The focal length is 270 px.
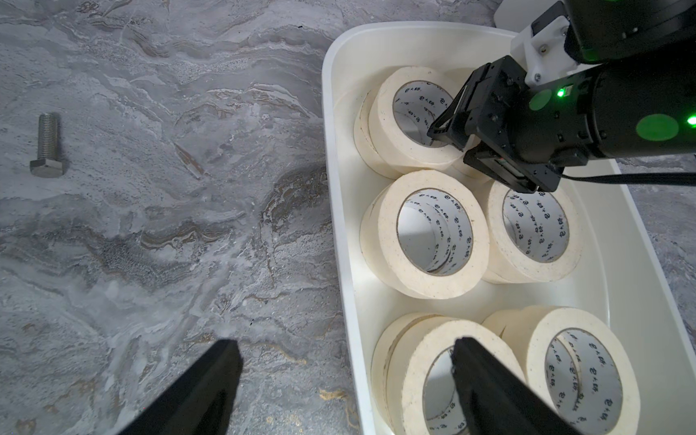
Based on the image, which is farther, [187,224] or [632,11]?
[187,224]

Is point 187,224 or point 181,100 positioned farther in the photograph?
point 181,100

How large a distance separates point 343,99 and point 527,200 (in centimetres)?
24.6

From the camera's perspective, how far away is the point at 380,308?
305mm

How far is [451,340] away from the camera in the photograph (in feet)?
0.787

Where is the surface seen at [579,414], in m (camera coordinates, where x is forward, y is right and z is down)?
(0.264, 0.215, 0.170)

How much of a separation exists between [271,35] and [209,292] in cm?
32.2

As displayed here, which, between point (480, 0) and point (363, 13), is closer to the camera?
point (363, 13)

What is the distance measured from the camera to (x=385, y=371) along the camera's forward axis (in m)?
0.256

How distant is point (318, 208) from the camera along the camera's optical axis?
320mm

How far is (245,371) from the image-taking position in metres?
0.268

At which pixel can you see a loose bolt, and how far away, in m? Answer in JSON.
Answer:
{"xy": [47, 146], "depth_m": 0.267}

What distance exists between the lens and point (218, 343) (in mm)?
95

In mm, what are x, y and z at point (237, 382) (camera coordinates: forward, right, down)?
(106, -42, 58)

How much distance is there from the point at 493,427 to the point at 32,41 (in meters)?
0.524

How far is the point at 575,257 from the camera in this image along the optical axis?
28.4cm

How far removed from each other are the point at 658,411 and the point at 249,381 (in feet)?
1.307

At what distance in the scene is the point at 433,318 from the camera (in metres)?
0.261
